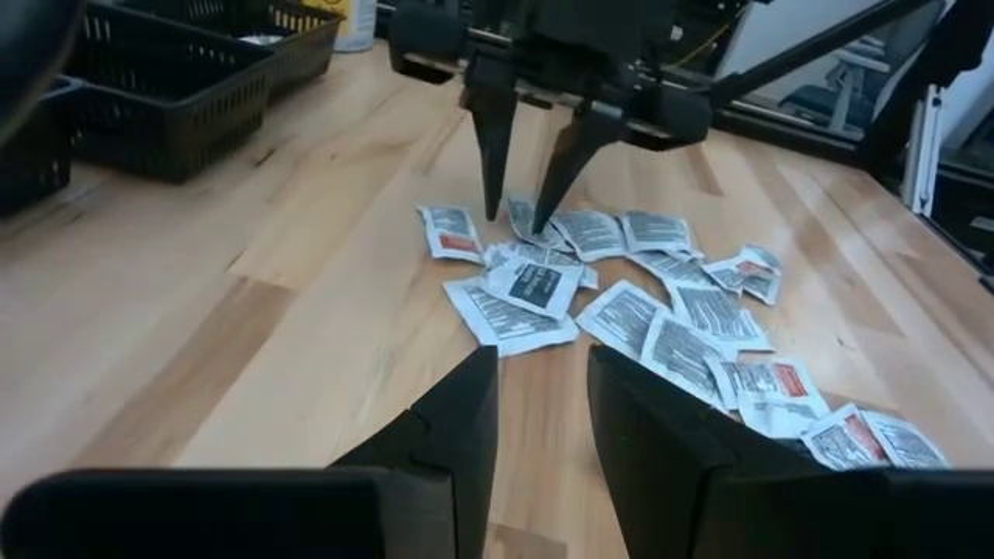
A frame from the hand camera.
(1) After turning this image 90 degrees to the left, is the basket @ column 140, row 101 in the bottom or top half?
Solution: bottom
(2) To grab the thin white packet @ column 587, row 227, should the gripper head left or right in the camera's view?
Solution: right
